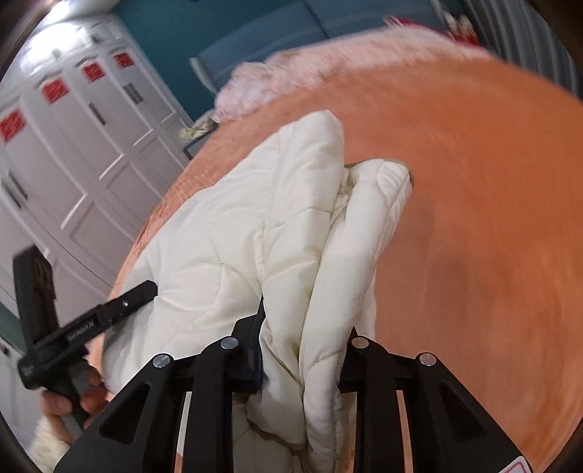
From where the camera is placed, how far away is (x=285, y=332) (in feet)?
0.258

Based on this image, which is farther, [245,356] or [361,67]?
[361,67]

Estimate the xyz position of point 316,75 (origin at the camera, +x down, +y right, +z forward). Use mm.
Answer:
(-861, 121, 913)

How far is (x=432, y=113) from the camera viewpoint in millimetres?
339

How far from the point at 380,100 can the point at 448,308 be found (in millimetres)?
554

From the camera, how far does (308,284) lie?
0.088 metres

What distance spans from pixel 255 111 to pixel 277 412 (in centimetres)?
127.4

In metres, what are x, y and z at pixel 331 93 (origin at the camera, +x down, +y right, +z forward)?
(-0.562, 0.143, 0.697)

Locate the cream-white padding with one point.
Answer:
[233, 233]

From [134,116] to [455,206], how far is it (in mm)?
1925

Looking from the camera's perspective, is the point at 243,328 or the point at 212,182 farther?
the point at 212,182

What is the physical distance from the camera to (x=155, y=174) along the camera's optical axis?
1370mm

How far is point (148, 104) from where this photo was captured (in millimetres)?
1316

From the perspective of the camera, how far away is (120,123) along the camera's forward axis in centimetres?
106.3

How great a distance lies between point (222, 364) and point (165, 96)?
2.307 meters

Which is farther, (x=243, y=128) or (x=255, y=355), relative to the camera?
(x=243, y=128)

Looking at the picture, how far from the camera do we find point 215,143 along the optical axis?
3.069 feet

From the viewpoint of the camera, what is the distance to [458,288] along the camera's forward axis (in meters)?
0.152
